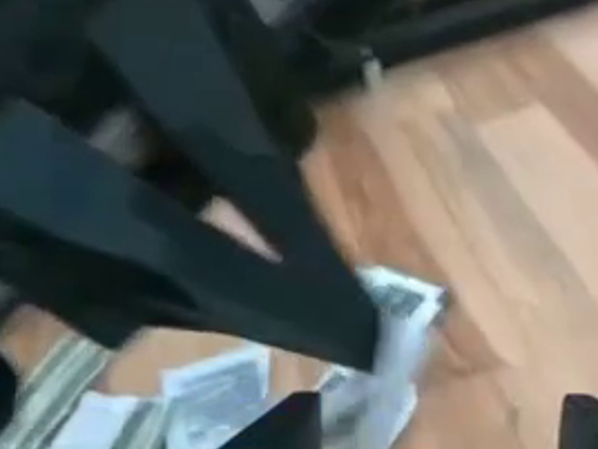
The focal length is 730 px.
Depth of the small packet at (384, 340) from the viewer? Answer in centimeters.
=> Approximately 12.6 centimeters.
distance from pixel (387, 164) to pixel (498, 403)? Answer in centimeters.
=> About 17.6 centimeters, straight-line.
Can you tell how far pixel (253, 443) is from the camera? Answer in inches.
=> Looks like 3.4 inches.
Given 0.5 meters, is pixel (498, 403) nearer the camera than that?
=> Yes
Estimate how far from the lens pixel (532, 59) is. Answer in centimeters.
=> Looks like 44.8 centimeters.
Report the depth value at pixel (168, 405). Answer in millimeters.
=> About 308 millimeters from the camera.
